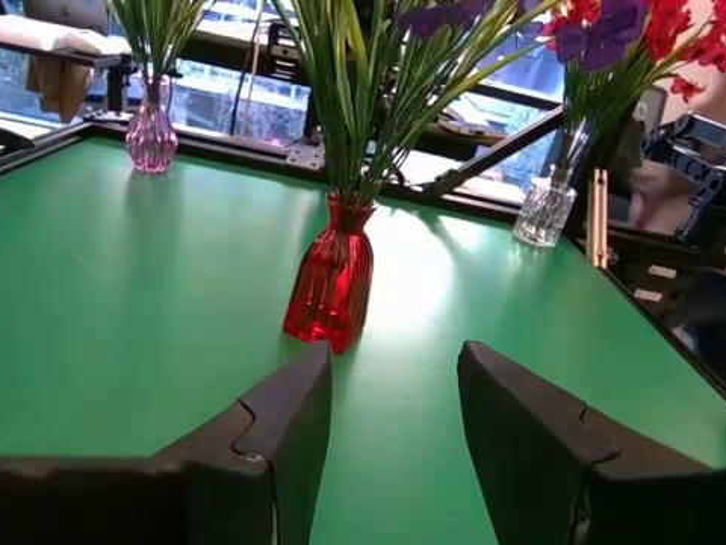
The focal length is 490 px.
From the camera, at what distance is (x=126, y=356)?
1.051 ft

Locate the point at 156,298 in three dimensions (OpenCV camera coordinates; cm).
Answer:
(-16.5, 2.1, 38.7)

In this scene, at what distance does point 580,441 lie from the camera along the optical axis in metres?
0.064

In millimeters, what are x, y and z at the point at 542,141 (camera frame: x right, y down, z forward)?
(266, -195, 734)

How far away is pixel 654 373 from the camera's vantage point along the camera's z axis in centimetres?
46.2

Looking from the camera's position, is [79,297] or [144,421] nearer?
[144,421]

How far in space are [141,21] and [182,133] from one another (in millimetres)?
237

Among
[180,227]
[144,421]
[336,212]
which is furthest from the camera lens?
[180,227]

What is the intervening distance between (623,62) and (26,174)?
0.709 metres

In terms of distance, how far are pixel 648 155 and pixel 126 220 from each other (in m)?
0.755

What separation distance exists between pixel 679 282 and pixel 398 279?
0.602 m

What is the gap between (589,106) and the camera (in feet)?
2.129

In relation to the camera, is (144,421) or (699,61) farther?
(699,61)

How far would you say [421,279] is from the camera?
52.8 cm

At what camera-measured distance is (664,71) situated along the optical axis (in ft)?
1.911

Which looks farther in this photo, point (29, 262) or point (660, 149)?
point (660, 149)

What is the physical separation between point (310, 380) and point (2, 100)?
402.5 cm

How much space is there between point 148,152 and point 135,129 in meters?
0.031

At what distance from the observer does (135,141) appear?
1.997 feet

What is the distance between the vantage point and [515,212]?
77.8cm

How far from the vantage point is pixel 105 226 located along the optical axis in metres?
0.475

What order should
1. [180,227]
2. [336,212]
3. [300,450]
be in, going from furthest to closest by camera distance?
[180,227], [336,212], [300,450]

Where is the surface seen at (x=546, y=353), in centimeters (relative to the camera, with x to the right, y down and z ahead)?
(16.7, 7.4, 44.8)
